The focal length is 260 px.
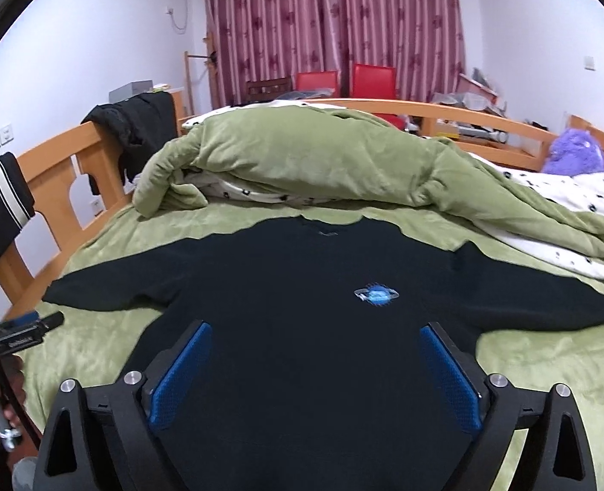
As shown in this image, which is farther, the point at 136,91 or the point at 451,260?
the point at 136,91

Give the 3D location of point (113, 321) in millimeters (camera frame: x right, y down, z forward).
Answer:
(-379, 148, 411)

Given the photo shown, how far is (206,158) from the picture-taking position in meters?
0.690

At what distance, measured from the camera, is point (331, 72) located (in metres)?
1.809

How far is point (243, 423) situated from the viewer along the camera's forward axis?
25.6cm

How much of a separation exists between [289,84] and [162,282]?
207.2 centimetres

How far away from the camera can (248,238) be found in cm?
59.1

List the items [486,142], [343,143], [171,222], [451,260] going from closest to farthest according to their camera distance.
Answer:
1. [451,260]
2. [343,143]
3. [171,222]
4. [486,142]

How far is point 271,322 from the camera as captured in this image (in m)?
0.392

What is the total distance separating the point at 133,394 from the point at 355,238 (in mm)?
526

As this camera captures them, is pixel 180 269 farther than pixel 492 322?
Yes

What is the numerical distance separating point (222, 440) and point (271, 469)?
68mm

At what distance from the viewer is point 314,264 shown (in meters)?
0.499

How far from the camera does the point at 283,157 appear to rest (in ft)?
2.090

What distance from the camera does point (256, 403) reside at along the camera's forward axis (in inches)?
11.05

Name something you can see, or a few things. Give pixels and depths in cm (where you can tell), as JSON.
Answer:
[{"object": "black long-sleeved sweater", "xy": [310, 323], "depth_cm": 38.8}, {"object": "small blue logo", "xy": [375, 294], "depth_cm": 42.5}, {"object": "purple plush toy", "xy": [574, 157]}, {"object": "rolled green quilt", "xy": [310, 160], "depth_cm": 63.3}]

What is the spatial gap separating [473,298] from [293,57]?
230.1 cm

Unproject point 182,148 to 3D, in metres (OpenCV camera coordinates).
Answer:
(-0.355, -0.285, 0.681)
